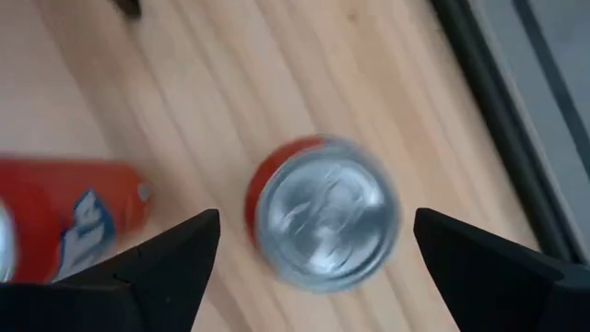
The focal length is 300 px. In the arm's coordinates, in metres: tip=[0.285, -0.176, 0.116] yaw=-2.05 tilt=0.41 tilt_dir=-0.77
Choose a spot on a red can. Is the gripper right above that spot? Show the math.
Red can: at (75, 203)
Going straight down, the gripper lands at: (287, 196)
Error right in the picture ~ -0.102 m
Error up in the picture ~ 0.003 m
Picture right, in the arm's axes = (cos(yaw), sin(yaw)) = (cos(-2.05), sin(-2.05)) = (-0.461, -0.887)
Picture up, in the arm's axes = (-sin(yaw), cos(yaw)) = (0.887, -0.461)
Move = error right * picture right + error up * picture up = -0.102 * (-0.461, -0.887) + 0.003 * (0.887, -0.461) = (0.050, 0.089) m
Goal = tip + move = (0.285, -0.176) + (0.050, 0.089) = (0.335, -0.087) m
Length of the move = sqrt(0.050**2 + 0.089**2) = 0.102 m
Lined up (within 0.02 m)? 0.102 >= 0.02, so no
